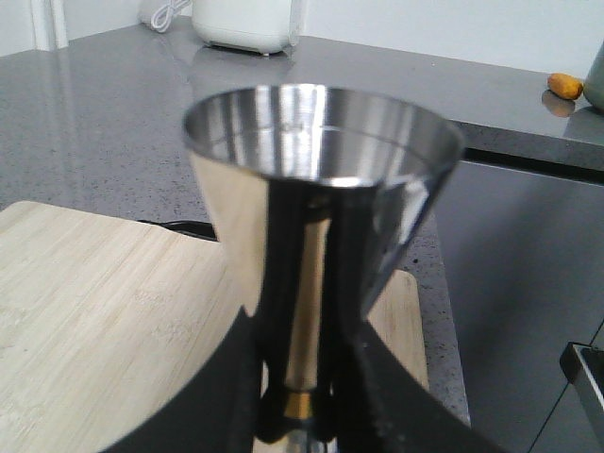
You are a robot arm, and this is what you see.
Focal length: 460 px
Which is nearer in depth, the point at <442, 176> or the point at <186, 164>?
The point at <442, 176>.

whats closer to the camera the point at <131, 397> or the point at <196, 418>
The point at <196, 418>.

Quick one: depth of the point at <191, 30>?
Roughly 109.3 centimetres.

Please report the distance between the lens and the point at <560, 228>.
Roughly 75.3 centimetres.

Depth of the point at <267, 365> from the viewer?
Roughly 8.6 centimetres.

